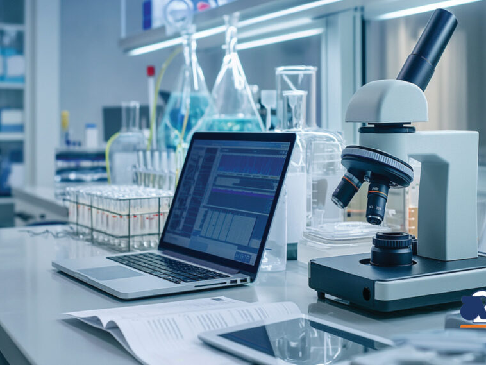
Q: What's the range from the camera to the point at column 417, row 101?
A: 120 centimeters
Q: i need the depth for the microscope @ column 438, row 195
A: 128 centimeters
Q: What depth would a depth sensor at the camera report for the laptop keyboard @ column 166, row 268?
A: 142 centimeters
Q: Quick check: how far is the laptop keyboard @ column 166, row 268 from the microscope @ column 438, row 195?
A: 40 centimeters
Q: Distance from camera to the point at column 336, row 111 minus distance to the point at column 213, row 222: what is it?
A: 41 centimeters
